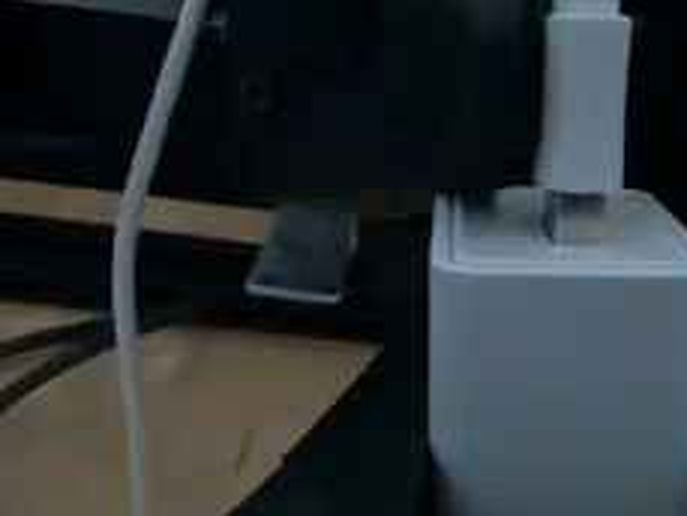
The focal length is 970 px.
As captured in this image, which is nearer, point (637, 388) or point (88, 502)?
point (637, 388)

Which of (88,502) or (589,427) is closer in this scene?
(589,427)

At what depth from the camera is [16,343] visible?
50.8cm

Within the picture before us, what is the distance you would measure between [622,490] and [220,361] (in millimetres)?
451

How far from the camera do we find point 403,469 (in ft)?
0.24

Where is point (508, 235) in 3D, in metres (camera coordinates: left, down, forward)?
(-0.015, -0.002, 0.085)

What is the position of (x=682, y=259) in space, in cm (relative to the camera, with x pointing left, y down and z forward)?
(-2.8, 0.0, 7.7)

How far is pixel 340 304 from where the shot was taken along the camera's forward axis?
0.55m

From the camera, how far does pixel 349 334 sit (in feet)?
1.82

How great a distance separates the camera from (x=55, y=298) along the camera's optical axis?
0.56 metres

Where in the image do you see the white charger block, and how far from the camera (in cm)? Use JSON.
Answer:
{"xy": [568, 409], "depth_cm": 7.7}

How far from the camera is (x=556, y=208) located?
0.274 feet

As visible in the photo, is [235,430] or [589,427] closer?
[589,427]

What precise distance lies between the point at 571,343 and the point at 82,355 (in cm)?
45.3

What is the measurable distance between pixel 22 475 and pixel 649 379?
0.38 meters

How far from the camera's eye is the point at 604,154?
0.264 ft

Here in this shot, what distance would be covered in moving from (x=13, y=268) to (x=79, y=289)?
4.3cm

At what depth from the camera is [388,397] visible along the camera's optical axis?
0.09 meters
